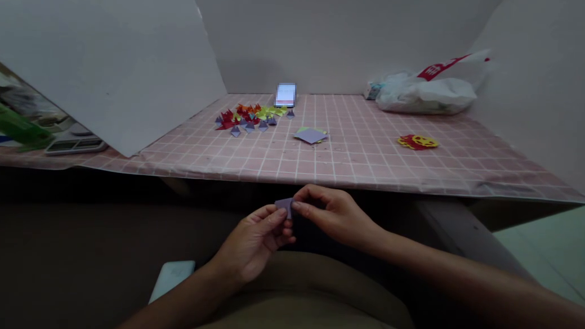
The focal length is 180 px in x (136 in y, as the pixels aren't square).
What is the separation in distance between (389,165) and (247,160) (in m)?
0.322

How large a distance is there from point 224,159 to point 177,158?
0.116 meters

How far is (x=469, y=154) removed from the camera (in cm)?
43.6

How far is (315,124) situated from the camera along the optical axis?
1.807 ft

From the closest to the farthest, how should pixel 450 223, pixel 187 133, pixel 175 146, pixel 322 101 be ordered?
pixel 450 223 → pixel 175 146 → pixel 187 133 → pixel 322 101

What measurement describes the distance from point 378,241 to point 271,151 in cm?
31.4

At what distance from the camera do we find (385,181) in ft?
1.189

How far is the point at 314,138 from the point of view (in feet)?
1.552

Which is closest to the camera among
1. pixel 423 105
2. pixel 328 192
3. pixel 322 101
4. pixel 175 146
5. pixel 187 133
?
pixel 328 192

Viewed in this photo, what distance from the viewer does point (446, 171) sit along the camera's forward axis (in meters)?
0.383

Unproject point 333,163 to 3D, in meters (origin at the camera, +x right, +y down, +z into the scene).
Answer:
(0.092, -0.005, 0.404)

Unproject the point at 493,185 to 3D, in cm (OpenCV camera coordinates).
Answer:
(38.4, 5.1, 35.8)

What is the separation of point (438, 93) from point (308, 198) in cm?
57.1

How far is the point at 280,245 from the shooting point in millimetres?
267

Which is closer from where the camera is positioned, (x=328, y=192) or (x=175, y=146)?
(x=328, y=192)

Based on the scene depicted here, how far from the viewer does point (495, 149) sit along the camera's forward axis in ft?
1.501

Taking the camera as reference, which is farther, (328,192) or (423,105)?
(423,105)

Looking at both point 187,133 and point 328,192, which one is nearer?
point 328,192

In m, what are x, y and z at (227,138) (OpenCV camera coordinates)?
(-0.186, -0.099, 0.487)

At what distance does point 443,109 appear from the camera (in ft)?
1.904

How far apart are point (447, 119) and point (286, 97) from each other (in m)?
0.552

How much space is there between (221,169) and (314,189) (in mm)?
243

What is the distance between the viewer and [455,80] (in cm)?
53.1
